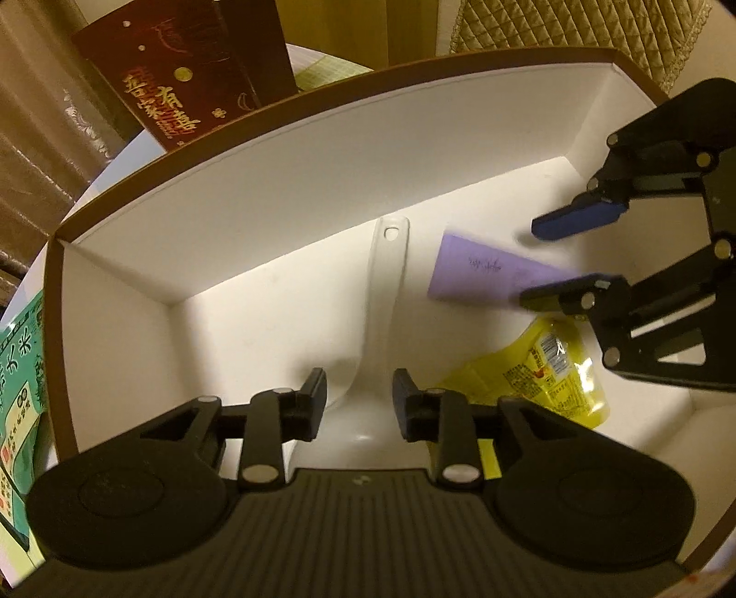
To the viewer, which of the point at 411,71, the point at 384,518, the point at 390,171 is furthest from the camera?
the point at 390,171

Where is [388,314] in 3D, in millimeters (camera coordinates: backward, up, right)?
(-223, -13, 17)

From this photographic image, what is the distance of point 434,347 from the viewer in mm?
213

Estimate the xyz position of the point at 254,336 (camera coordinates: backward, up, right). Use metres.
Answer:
(-0.226, -0.028, -0.073)

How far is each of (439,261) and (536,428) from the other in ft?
0.52

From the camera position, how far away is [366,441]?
0.19m

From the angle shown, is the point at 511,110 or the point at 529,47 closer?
the point at 529,47

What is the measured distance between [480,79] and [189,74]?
6.85 inches

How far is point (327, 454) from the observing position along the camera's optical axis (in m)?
0.19

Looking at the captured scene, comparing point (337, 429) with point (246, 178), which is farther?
point (337, 429)

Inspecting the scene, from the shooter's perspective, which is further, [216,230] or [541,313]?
[541,313]

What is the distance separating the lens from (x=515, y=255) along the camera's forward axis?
0.21 meters

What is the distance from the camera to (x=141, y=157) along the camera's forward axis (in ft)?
0.98

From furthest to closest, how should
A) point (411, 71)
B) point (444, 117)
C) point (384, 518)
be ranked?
point (444, 117) > point (411, 71) > point (384, 518)

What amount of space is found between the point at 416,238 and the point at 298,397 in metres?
0.16

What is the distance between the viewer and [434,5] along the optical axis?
56.7cm

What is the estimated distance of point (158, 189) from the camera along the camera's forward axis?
0.435 feet

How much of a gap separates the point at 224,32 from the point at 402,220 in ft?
0.57

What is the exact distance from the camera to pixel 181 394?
0.647 feet

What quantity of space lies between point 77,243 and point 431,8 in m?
0.81

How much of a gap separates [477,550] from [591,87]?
10.24 inches

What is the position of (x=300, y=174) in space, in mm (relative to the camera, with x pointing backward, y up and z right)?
(-163, 60, -31)

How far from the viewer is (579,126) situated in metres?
0.21
